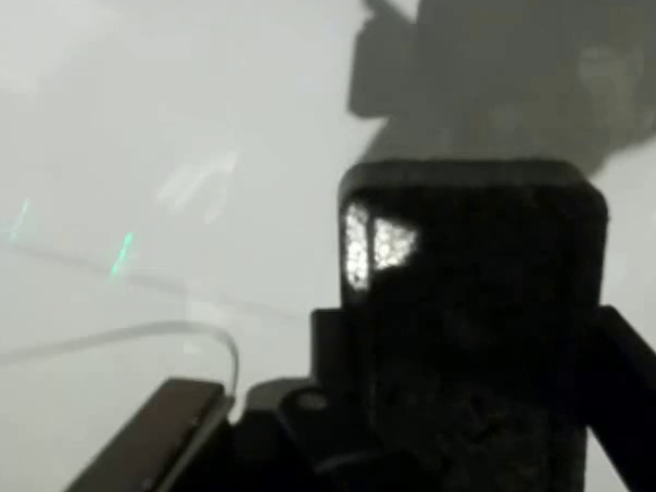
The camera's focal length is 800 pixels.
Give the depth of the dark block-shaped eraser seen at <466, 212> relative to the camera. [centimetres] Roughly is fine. Roughly 15 centimetres from the viewpoint.
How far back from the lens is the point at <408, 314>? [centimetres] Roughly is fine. Approximately 16 centimetres.
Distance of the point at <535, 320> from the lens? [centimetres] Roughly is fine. I'd say 15 centimetres.
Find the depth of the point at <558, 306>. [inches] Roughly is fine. 6 inches or so.
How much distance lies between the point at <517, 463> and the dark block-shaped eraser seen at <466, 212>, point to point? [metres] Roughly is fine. Straight line: 0.05 metres.
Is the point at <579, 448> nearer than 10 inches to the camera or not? Yep.
